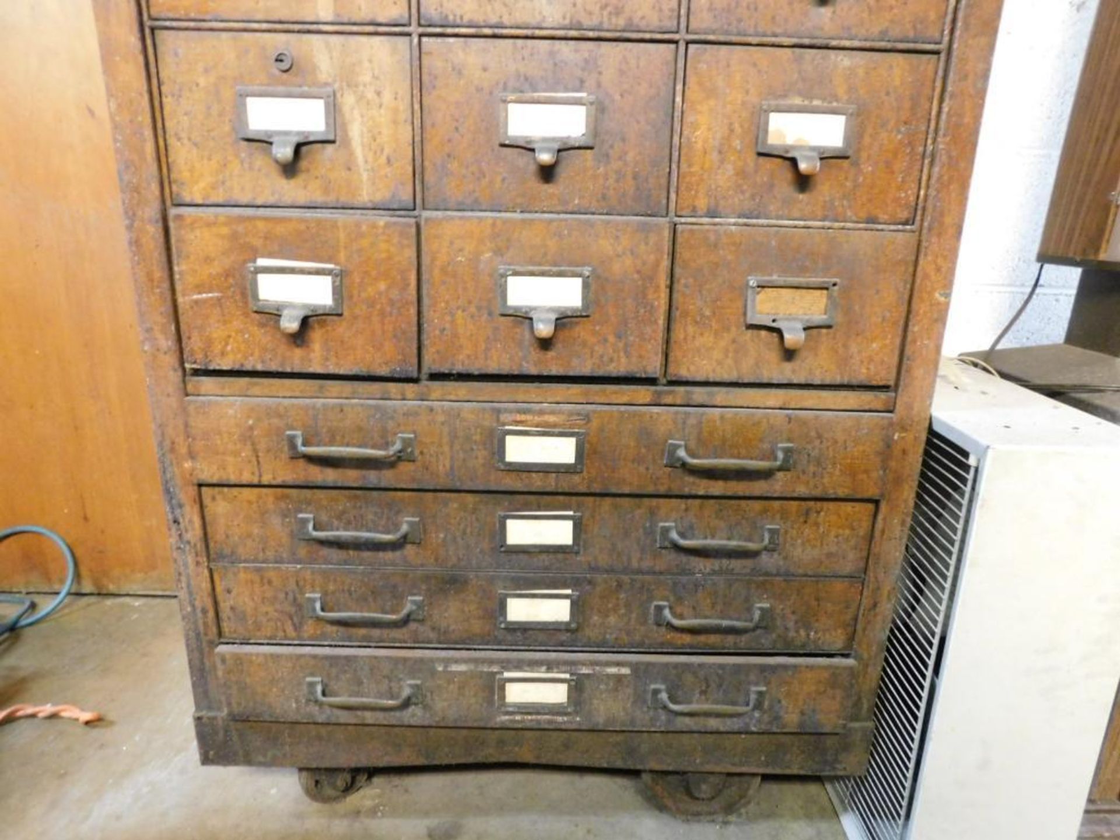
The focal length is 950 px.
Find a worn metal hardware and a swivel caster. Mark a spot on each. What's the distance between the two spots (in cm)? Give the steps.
Worn metal hardware: pixel (728, 464), depth ≈ 77.0 cm
Swivel caster: pixel (701, 793), depth ≈ 92.5 cm
Gap in the image plane ≈ 32.9 cm
Depth gap = 92.5 - 77.0 = 15.5 cm
Total distance = √(gap in the image plane² + depth gap²) = √(32.9² + 15.5²) = 36.4 cm
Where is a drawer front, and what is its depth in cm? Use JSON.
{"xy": [540, 448], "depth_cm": 77.6}
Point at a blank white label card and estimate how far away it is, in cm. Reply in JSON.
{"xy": [286, 113], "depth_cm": 70.4}
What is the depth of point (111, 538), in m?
1.27
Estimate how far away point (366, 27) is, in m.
0.69
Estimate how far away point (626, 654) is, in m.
0.85
